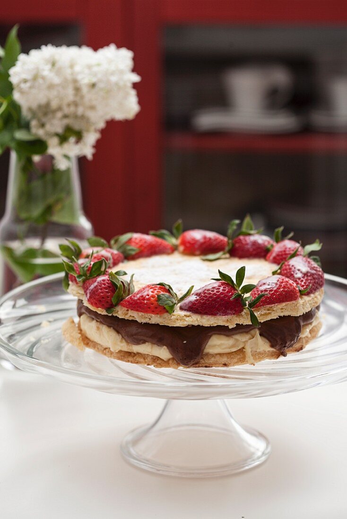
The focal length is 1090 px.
How long is the top cake layer at (200, 277) physically? Reply in plain English.
About 8.4 in.
The white cup at (257, 87) — depth? Reply in plain English.
Somewhere near 62.8 in.
Please estimate the real-world length of the white saucer at (247, 121), taking its longest visible dimension. Reply in plain English.
Roughly 6.5 in at its longest.
Length of the bottom cake layer at (208, 360) (longest side)? Reply in plain English.
Best guess, 7.9 in.
Compute the real length of the white cup at (257, 87). Reply in plain English.
It comes to about 3.8 in.
Please tell me how long the layered cake at (194, 297) is. Reply in plain English.
Looks like 8.0 in.
whats closer to the camera the bottom cake layer at (208, 360) or the white saucer at (247, 121)
Reply in plain English.
The bottom cake layer is closer to the camera.
